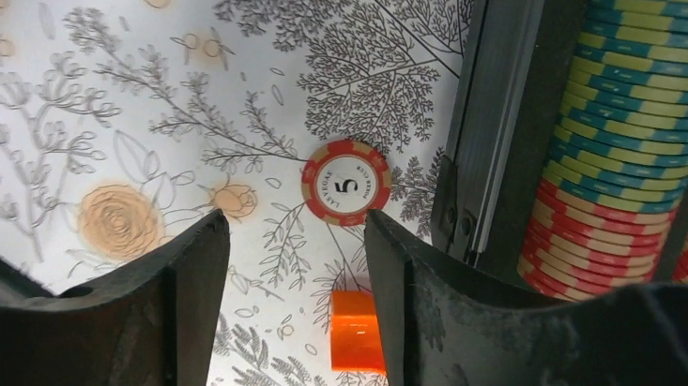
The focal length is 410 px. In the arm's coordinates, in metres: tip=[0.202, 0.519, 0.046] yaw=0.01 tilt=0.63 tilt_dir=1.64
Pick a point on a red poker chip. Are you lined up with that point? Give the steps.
Red poker chip: pixel (345, 183)
Spot straight below the gripper: (300, 190)
Error right in the picture ≈ 0.021 m
Error up in the picture ≈ 0.004 m
Picture right, in the arm's axes = (cos(yaw), sin(yaw)) = (cos(0.01), sin(0.01)) = (1.000, 0.010)
Picture up, in the arm's axes = (-sin(yaw), cos(yaw)) = (-0.010, 1.000)
Move = error right * picture right + error up * picture up = 0.021 * (1.000, 0.010) + 0.004 * (-0.010, 1.000) = (0.021, 0.004) m
New position = tip + move = (0.202, 0.519) + (0.021, 0.004) = (0.223, 0.523) m
Distance to move = sqrt(0.021^2 + 0.004^2) = 0.021 m
Lined up (within 0.02 m)? 0.021 >= 0.02, so no
